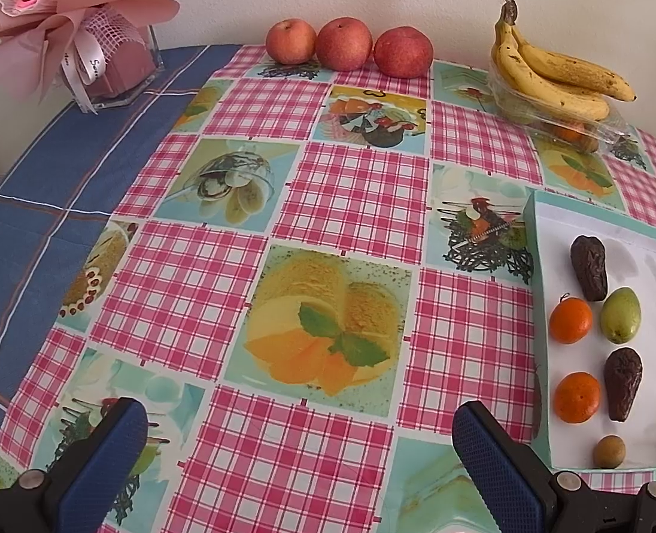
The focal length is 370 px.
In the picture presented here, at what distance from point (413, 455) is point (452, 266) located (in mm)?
147

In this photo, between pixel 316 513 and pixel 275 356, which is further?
pixel 275 356

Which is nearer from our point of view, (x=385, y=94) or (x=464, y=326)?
(x=464, y=326)

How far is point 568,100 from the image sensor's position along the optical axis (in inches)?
12.69

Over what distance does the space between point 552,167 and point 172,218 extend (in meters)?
0.39

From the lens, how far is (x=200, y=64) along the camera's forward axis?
481 mm

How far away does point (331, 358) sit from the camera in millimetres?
243

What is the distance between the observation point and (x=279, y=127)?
1.222 ft

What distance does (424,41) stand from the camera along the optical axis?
1.308ft

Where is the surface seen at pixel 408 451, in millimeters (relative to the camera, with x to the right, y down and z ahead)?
(53, 115, 208)

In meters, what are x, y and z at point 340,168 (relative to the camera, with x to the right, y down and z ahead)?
(0.012, -0.092, 0.339)

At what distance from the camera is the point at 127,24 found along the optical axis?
33.6 centimetres

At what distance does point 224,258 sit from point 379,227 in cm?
13.0

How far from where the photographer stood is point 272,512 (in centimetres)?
18.4

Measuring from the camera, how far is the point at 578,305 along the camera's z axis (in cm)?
22.4

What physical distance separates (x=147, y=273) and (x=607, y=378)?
0.38m

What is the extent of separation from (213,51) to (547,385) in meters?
0.62

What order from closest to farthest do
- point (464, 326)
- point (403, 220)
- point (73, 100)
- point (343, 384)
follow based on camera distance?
point (343, 384), point (464, 326), point (403, 220), point (73, 100)

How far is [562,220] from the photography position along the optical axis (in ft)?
0.98

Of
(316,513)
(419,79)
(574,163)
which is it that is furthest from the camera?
(419,79)

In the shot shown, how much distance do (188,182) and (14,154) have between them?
3.538 feet

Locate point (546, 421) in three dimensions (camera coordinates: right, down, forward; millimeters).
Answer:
(140, 93, 186)

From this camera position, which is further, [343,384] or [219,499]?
[343,384]
